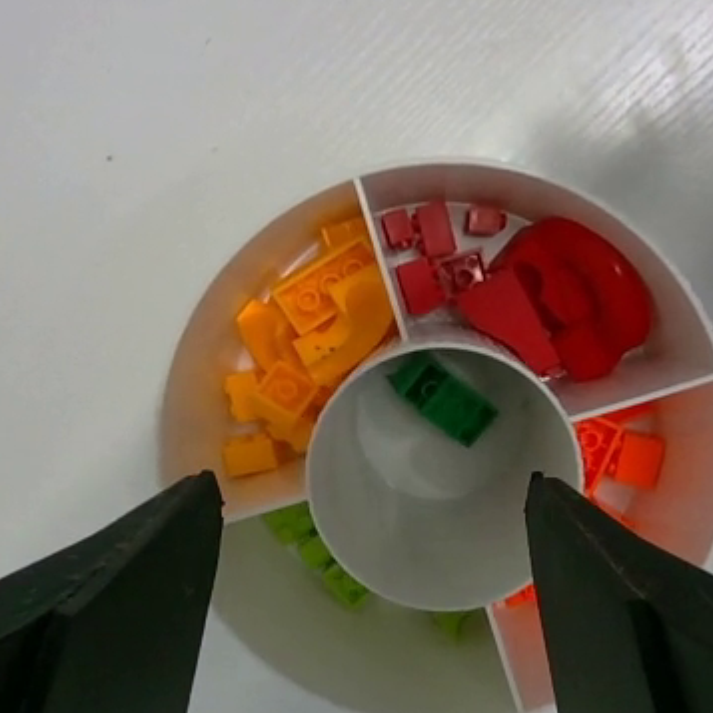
Which way in the image, up or down, should the robot move the orange brick at x=302, y=294 to put it at the small green brick at x=292, y=524?

down

Which way do you shift the gripper sideways to widen the gap between it and the orange brick at x=302, y=294?

right

Does the gripper move toward the small green brick at x=292, y=524 when it travels right? True or false?

false

Can you tell me whether moving the gripper 71mm forward would bring its fingertips beyond the small green brick at x=292, y=524? True or false?

true

